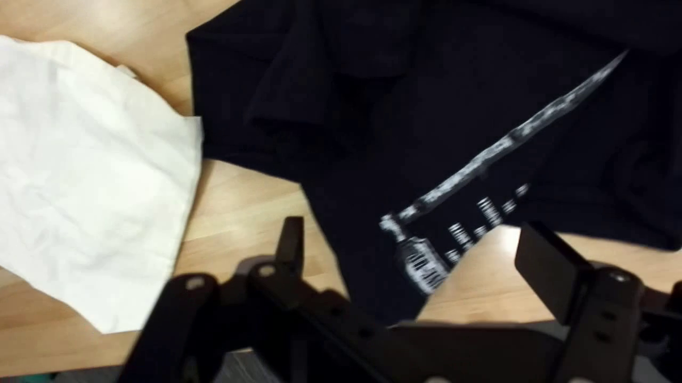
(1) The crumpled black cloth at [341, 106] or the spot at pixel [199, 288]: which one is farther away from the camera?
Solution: the crumpled black cloth at [341, 106]
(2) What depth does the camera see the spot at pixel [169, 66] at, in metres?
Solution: 0.417 metres
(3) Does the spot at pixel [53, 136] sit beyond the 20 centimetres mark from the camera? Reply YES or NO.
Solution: YES
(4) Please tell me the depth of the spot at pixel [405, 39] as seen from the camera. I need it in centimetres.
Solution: 30.0 centimetres
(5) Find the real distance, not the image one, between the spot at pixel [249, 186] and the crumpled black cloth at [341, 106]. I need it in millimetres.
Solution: 168 millimetres
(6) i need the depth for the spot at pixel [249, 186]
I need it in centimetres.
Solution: 44.2 centimetres
